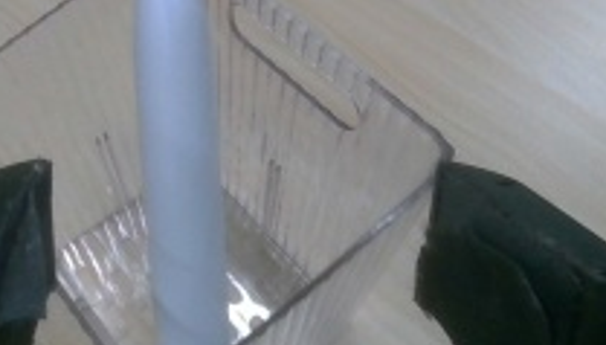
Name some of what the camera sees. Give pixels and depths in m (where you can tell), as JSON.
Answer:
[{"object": "white electric toothbrush", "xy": [178, 160], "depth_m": 0.182}, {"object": "clear ribbed plastic box", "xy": [323, 140]}]

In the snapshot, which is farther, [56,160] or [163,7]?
[56,160]

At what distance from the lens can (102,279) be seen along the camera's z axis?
0.805 feet

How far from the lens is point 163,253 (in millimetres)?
188

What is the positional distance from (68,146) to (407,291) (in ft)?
0.469

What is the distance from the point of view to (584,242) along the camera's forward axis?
8.2 cm

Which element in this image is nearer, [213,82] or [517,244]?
[517,244]

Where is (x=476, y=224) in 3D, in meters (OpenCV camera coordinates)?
(0.023, 0.007, 0.093)

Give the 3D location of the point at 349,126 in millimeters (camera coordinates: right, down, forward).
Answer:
(12, -13, 183)

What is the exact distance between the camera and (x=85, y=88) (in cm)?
20.2

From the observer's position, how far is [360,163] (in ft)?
0.609

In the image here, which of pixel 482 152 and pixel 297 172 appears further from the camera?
pixel 482 152

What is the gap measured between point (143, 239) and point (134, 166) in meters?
0.032

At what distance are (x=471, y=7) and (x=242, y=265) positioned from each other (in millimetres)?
188

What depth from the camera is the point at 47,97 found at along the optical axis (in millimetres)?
192

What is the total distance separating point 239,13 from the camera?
0.189m

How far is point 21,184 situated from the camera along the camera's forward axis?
0.084 meters

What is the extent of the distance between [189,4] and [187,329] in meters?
0.098
